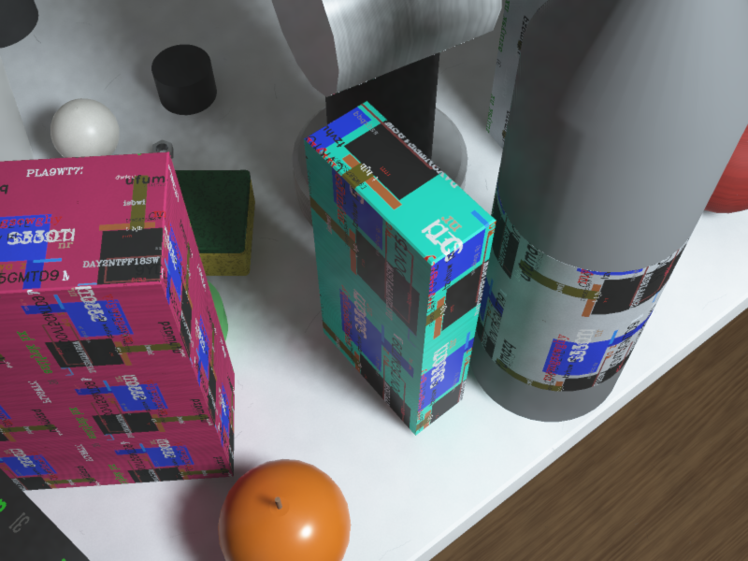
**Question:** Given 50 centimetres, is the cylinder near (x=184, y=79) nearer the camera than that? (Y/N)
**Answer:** N

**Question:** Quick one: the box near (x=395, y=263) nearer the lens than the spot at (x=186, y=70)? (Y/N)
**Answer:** Y

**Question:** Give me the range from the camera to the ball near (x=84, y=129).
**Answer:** The depth is 57.6 centimetres.

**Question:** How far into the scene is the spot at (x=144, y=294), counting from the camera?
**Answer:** That's 33.3 centimetres.

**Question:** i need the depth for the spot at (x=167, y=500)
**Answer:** Depth: 48.8 centimetres.

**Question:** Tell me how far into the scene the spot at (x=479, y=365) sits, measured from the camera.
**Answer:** The depth is 51.0 centimetres.

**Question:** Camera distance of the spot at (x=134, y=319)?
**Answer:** The camera is 34.7 centimetres from the spot at (x=134, y=319).

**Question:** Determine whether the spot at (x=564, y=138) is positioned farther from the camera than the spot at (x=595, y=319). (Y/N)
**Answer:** N

